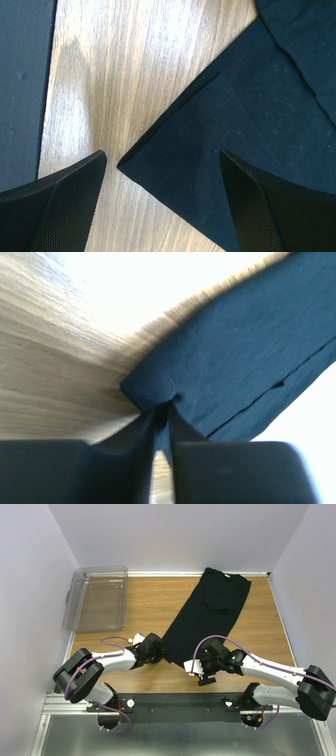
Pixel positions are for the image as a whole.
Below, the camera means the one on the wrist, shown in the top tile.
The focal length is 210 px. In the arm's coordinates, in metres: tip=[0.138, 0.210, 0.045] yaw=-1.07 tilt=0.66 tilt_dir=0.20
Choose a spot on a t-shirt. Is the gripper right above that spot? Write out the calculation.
T-shirt: pixel (236, 121)
Spot straight below the gripper: (156, 144)
Gap right in the picture ≈ 0.071 m
Gap up in the picture ≈ 0.015 m
Picture right, in the arm's axes = (cos(yaw), sin(yaw)) = (cos(-1.07), sin(-1.07)) = (0.480, -0.877)
Picture up, in the arm's axes = (-sin(yaw), cos(yaw)) = (0.877, 0.480)
Move = gap right * picture right + gap up * picture up = 0.071 * (0.480, -0.877) + 0.015 * (0.877, 0.480) = (0.047, -0.055) m
Goal = tip + move = (0.138, 0.210) + (0.047, -0.055) = (0.185, 0.155) m
Length of the move = sqrt(0.047^2 + (-0.055)^2) = 0.072 m
Lined up (within 0.02 m)? 0.072 >= 0.02, so no
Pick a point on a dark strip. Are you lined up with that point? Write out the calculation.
Dark strip: pixel (26, 79)
Spot straight below the gripper: (156, 144)
Gap right in the picture ≈ -0.088 m
Gap up in the picture ≈ 0.054 m
Picture right, in the arm's axes = (cos(yaw), sin(yaw)) = (cos(-1.07), sin(-1.07)) = (0.480, -0.877)
Picture up, in the arm's axes = (-sin(yaw), cos(yaw)) = (0.877, 0.480)
Move = gap right * picture right + gap up * picture up = -0.088 * (0.480, -0.877) + 0.054 * (0.877, 0.480) = (0.005, 0.103) m
Goal = tip + move = (0.138, 0.210) + (0.005, 0.103) = (0.143, 0.313) m
Length of the move = sqrt(0.005^2 + 0.103^2) = 0.103 m
Lined up (within 0.02 m)? 0.103 >= 0.02, so no
